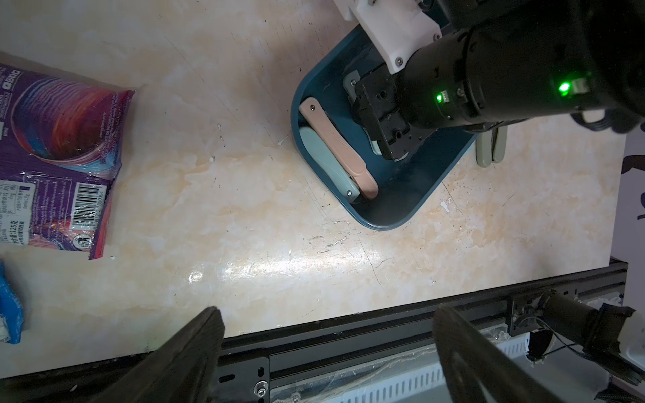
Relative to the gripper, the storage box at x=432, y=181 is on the right.
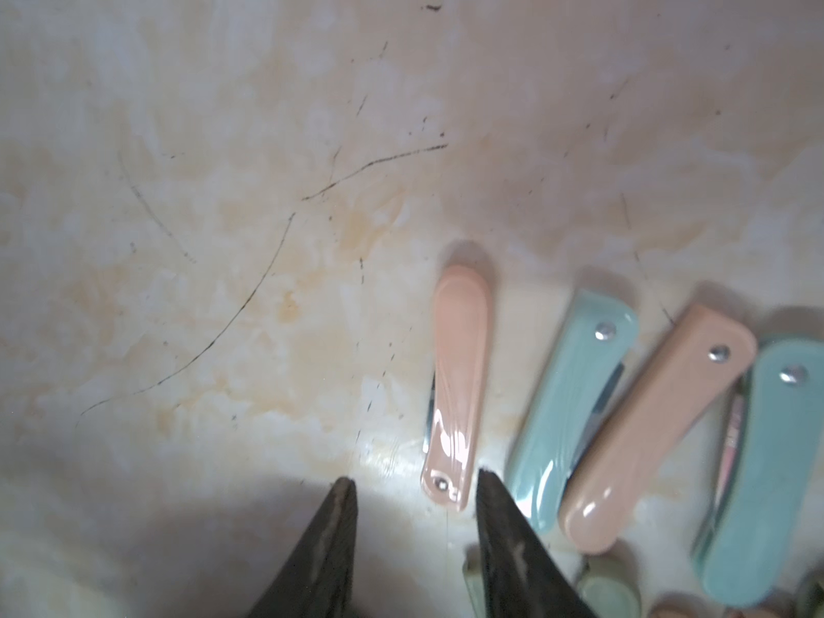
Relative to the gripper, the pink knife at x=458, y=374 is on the right.
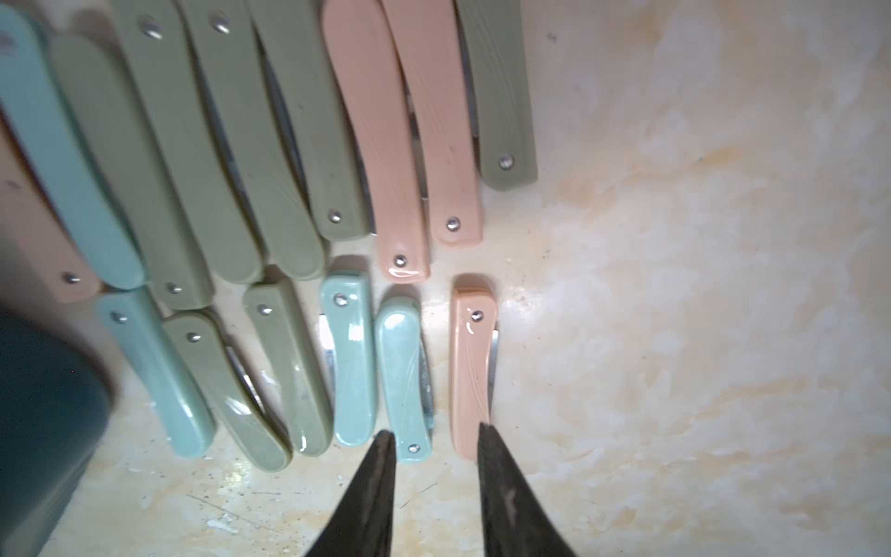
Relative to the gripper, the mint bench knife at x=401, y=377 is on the left.
